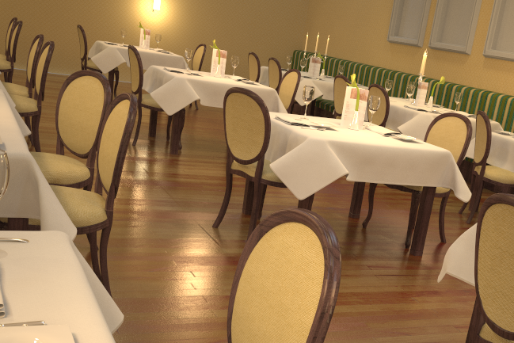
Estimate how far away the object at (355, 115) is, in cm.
481.3
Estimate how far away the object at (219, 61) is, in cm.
746.3
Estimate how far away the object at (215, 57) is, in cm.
731.7
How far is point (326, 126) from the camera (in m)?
4.678
